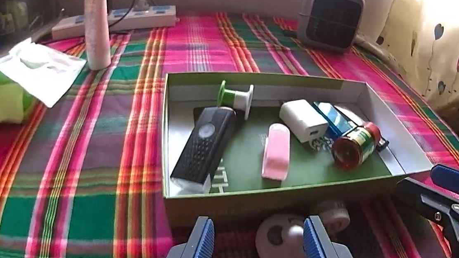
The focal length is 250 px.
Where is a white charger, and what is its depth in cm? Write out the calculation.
Position in the image: (299, 116)
Edges: (288, 101), (318, 137)
Size in pixels = √((318 − 288)² + (137 − 101)²) = 47 px
Real size ≈ 4.6 cm
Distance = focal length × real size ÷ size in pixels = 250 × 4.6 ÷ 47 = 24.5 cm
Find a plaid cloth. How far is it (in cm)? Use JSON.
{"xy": [45, 205], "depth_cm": 14.4}
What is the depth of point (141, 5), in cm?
39.2
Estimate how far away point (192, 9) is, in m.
0.513
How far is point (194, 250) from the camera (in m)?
0.090
